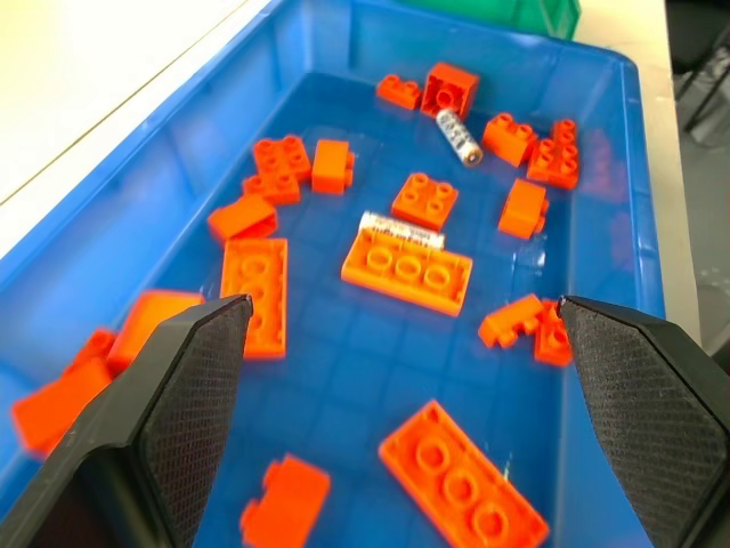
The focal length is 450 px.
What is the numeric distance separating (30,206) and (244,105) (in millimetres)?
125

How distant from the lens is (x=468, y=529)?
0.159 m

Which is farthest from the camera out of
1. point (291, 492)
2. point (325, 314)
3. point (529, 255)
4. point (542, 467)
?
point (529, 255)

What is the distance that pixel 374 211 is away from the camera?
25.4 cm

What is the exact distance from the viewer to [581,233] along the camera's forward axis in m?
0.244

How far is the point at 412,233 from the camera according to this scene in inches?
9.10

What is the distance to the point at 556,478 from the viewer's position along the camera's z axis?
17.7 centimetres

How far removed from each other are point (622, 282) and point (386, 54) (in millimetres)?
223

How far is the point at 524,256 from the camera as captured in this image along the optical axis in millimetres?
245

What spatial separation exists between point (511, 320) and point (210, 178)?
0.568 feet

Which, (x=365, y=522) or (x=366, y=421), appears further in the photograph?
(x=366, y=421)

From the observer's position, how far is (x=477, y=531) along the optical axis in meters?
0.157

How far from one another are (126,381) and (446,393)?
0.504 feet

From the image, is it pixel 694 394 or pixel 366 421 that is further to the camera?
pixel 366 421

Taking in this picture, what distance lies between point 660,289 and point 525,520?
3.95 inches

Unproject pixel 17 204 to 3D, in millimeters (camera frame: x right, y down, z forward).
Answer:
(-180, -38, 231)

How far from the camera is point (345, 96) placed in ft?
1.041

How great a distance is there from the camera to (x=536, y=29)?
0.979 ft

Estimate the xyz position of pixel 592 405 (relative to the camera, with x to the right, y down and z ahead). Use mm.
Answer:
(44, 25, 87)

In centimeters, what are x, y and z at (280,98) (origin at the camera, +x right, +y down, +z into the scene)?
(-5.8, -12.1, 30.3)

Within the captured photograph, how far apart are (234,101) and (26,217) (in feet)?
0.401

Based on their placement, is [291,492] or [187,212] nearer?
[291,492]

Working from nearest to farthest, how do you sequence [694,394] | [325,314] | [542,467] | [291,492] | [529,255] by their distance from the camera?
[694,394] → [291,492] → [542,467] → [325,314] → [529,255]
